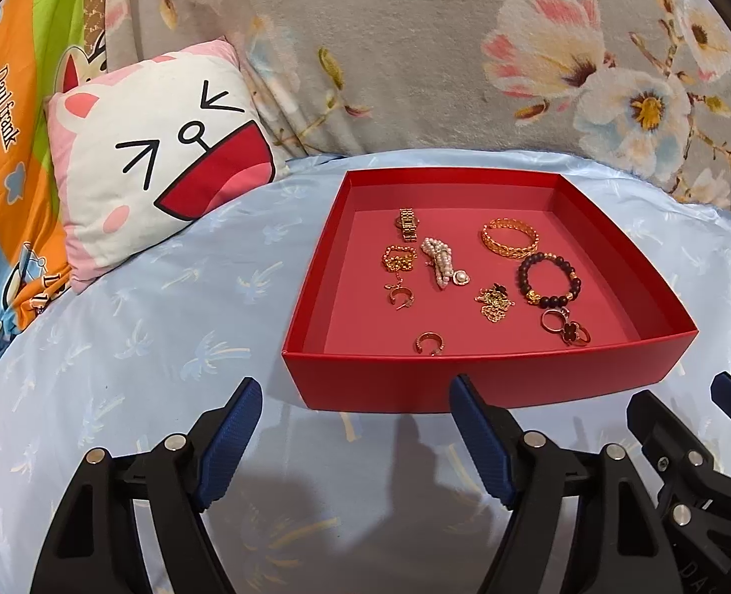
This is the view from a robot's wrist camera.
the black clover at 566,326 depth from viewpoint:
174 millimetres.
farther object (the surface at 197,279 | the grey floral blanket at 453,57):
The grey floral blanket at 453,57.
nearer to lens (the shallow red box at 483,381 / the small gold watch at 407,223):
The shallow red box.
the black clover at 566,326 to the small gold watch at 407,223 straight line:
171 millimetres.
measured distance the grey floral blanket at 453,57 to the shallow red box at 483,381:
400 millimetres.
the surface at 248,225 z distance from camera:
332 millimetres.
